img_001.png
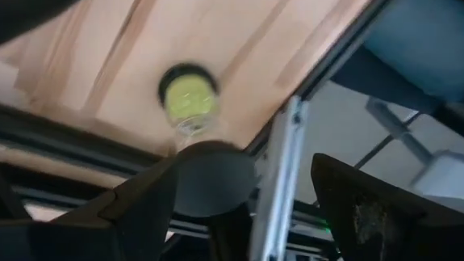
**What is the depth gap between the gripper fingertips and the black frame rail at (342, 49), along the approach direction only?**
121 millimetres

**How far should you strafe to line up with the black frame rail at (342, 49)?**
right: 85 millimetres

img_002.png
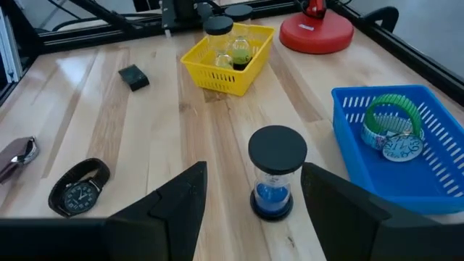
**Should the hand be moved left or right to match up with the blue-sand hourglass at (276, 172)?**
right

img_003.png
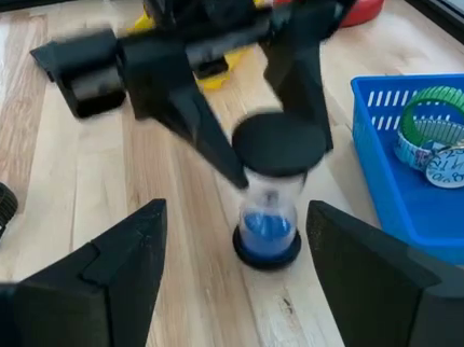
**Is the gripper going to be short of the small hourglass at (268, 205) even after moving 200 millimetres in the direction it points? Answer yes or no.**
no

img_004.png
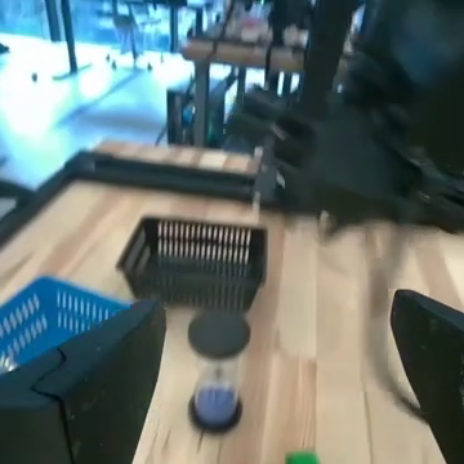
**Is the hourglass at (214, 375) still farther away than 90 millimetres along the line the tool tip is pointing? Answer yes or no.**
yes

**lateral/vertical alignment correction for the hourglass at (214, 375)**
left: 36 millimetres, down: 162 millimetres

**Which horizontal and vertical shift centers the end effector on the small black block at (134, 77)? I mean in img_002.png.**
left: 188 millimetres, up: 1 millimetre

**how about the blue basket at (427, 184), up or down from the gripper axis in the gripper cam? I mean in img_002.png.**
down

